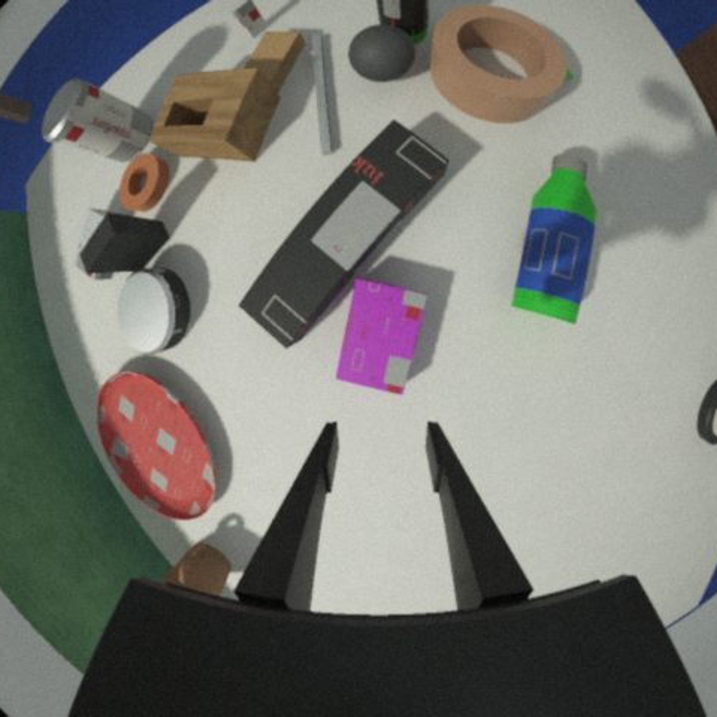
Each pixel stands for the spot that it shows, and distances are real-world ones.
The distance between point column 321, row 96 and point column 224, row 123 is 90 millimetres.
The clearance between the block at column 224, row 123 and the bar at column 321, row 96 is 36 millimetres.
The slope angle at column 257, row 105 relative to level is 90 degrees.
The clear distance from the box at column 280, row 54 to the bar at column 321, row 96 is 8 millimetres.
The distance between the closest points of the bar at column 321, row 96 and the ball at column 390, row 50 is 30 millimetres.
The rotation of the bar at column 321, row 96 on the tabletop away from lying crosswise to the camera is 82 degrees.
